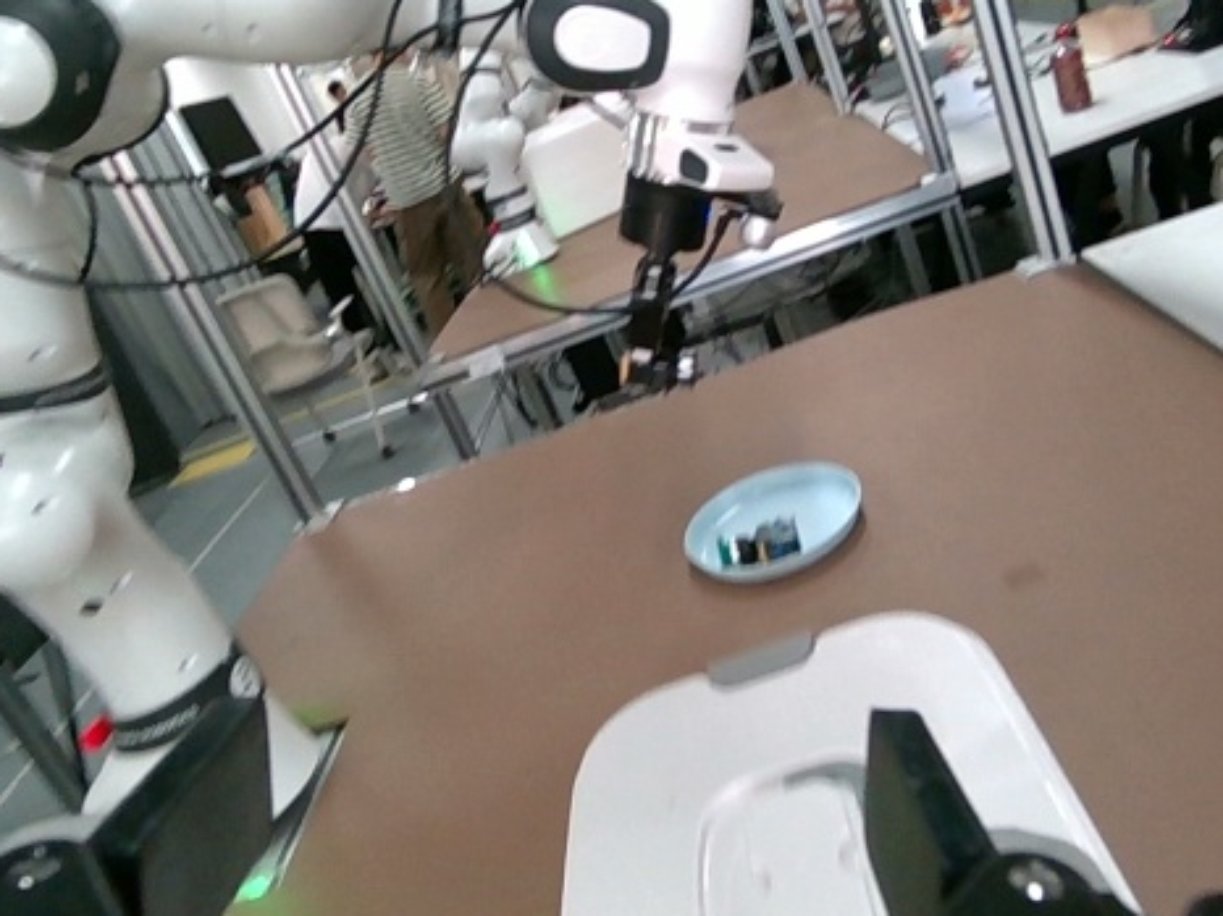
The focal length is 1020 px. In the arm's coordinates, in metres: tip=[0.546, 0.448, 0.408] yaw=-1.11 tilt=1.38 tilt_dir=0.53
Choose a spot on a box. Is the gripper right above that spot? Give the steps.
Box: at (770, 778)
Where the gripper would land: below the image
Error right in the image ≈ -0.020 m
Error up in the image ≈ 0.274 m
Image right, in the arm's axes = (cos(yaw), sin(yaw)) = (cos(-1.11), sin(-1.11)) = (0.445, -0.896)
Image up, in the arm's axes = (-sin(yaw), cos(yaw)) = (0.896, 0.445)
Move = error right × image right + error up × image up = -0.020 × (0.445, -0.896) + 0.274 × (0.896, 0.445) = (0.237, 0.140) m
Target = tip + move = (0.546, 0.448) + (0.237, 0.140) = (0.783, 0.588) m
Distance to move = √(0.237² + 0.140²) = 0.275 m
Lined up (within 0.02 m)? 0.275 ≥ 0.02, so no
